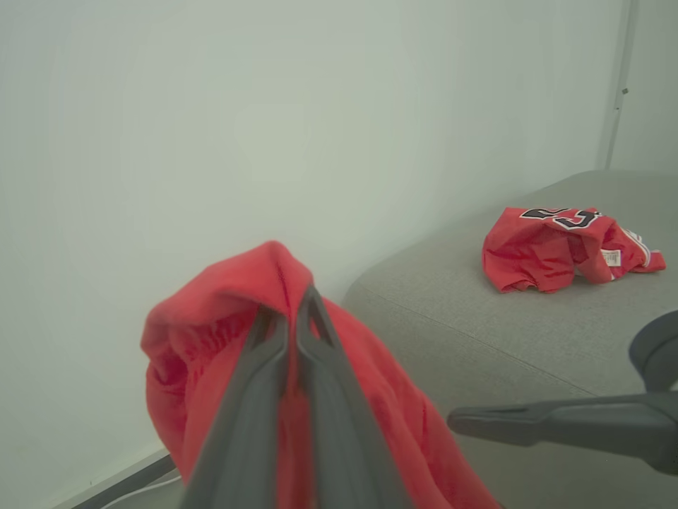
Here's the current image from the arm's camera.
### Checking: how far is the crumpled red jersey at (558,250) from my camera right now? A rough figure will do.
18 inches.

